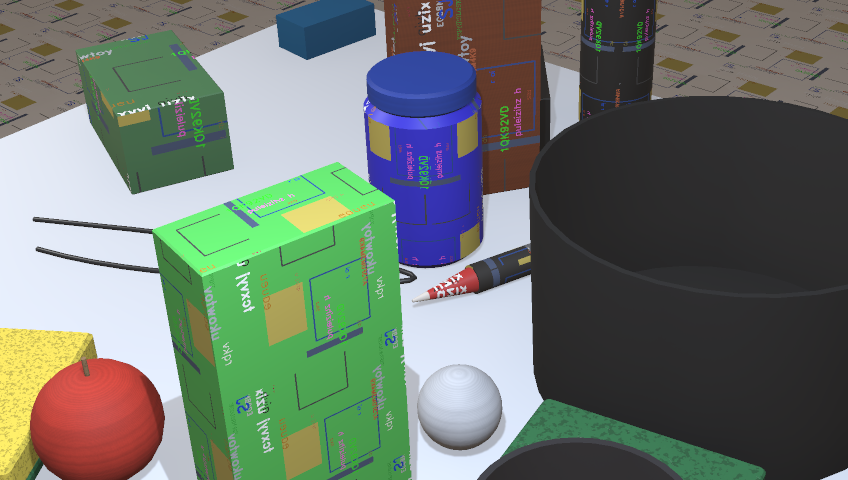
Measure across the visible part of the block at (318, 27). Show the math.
Real span ~ 8.6 cm
Edge pixels: (279, 41), (374, 9)
Span in pixels = sqrt((374 - 279)**2 + (41 - 9)**2) = 100 px
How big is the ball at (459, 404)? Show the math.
Real span ~ 4.2 cm
Edge pixels: (459, 364), (459, 449)
Span in pixels = 449 - 364 = 85 px
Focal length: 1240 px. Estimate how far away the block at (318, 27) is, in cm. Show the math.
Depth = focal length * real span / span in pixels = 1240 * 8.6 / 100 = 106.6 cm
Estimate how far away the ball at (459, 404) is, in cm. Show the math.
Depth = focal length * real span / span in pixels = 1240 * 4.2 / 85 = 61.3 cm
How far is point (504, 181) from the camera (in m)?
0.84
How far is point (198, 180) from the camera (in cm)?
87.9
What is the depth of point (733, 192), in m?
0.72
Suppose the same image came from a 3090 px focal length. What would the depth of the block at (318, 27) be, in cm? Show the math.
Depth = focal length * real span / span in pixels = 3090 * 8.6 / 100 = 265.7 cm
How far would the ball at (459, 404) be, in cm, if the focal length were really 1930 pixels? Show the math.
Depth = focal length * real span / span in pixels = 1930 * 4.2 / 85 = 95.4 cm
